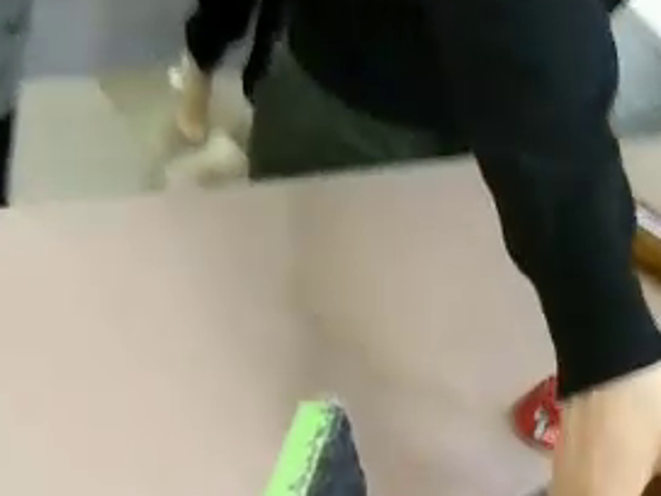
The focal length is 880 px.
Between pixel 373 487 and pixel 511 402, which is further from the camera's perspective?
pixel 511 402

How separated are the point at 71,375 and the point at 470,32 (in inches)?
12.56

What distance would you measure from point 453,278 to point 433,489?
19.8 centimetres

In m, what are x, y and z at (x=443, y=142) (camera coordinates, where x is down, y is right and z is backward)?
(-0.103, 0.109, -0.848)

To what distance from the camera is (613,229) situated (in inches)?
16.68

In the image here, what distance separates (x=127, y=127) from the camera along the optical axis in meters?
1.909

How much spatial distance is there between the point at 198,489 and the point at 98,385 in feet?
0.296

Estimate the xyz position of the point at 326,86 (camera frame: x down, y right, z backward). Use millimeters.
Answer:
(-148, -5, -801)

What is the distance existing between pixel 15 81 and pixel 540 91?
828 millimetres

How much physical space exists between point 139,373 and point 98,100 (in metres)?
1.477

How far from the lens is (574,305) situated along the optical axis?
0.420 m

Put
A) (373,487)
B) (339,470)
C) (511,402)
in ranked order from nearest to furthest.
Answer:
(339,470) → (373,487) → (511,402)

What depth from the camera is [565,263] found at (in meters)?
0.422

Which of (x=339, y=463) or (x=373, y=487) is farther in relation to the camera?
(x=373, y=487)

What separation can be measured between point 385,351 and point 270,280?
0.098 m

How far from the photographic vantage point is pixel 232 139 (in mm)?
1863

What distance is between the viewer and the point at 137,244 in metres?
0.620

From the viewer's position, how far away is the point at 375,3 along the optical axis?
0.721 meters

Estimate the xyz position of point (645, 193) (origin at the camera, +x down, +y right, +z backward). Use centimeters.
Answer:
(-5.7, 34.0, -91.2)

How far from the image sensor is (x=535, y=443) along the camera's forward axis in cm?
63.7

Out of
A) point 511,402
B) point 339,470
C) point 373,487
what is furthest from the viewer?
point 511,402

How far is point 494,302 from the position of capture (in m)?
0.719

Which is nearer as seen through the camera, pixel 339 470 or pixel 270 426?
pixel 339 470
